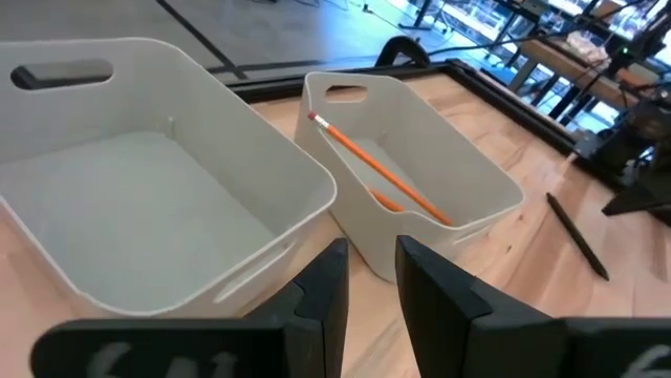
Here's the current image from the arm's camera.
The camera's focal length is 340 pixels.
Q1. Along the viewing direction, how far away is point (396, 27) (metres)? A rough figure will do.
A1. 3.86 m

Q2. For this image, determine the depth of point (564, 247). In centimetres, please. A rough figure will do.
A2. 41 cm

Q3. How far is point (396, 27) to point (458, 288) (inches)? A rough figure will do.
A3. 169 in

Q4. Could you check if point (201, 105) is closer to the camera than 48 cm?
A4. Yes

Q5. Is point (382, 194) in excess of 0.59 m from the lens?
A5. No

